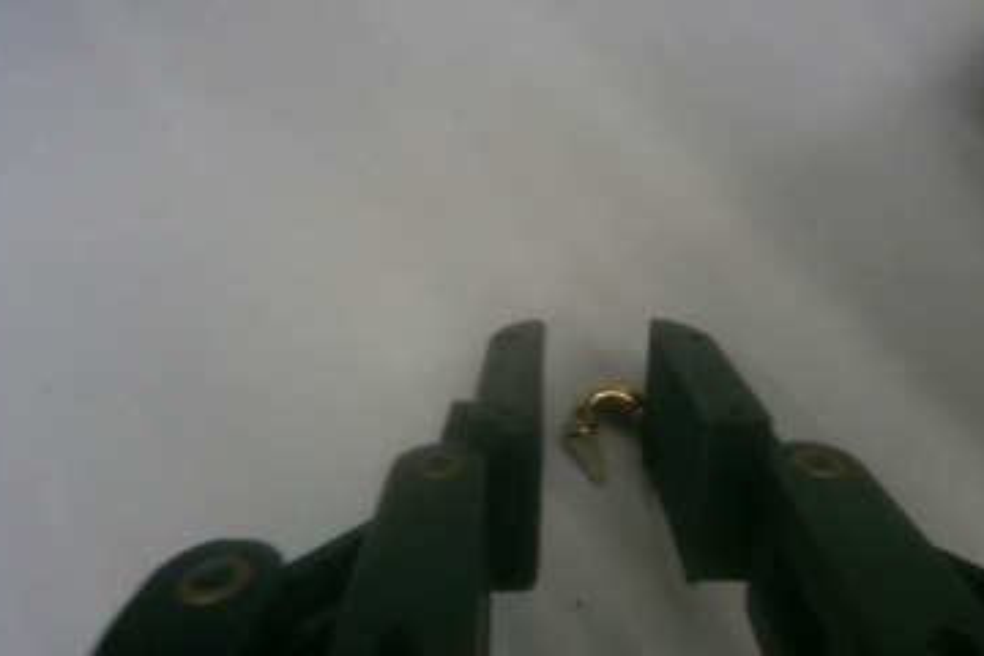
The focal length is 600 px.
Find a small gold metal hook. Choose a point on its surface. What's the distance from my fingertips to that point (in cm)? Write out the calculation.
Where the fingertips would meet: pixel (590, 362), depth ≈ 11.2 cm
Small gold metal hook: pixel (613, 403), depth ≈ 11.2 cm
Forward = object depth - fingertip depth = 11.2 - 11.2 = 0.0 cm
Right of the fingertips ≈ 0.4 cm
Down from the fingertips ≈ 0.8 cm
Distance = sqrt(forward^2 + right^2 + down^2) = sqrt(0.0^2 + 0.4^2 + 0.8^2) = 0.9 cm
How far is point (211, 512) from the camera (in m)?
0.109
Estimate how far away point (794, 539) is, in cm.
5.9
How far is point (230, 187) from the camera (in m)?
0.129
